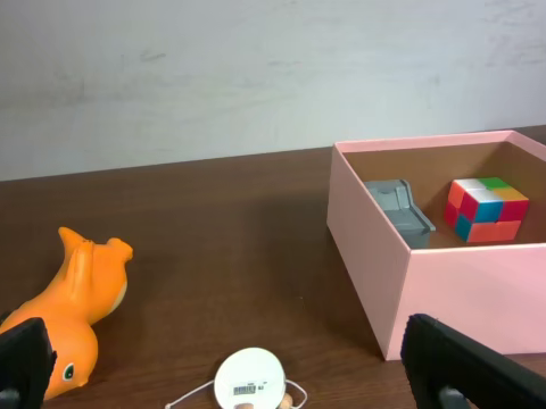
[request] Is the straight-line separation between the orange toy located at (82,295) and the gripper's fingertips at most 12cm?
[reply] no
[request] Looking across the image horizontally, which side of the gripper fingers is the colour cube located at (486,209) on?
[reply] right
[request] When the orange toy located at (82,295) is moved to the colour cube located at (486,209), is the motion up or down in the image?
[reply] up
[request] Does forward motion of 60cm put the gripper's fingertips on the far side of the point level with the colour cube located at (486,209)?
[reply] yes
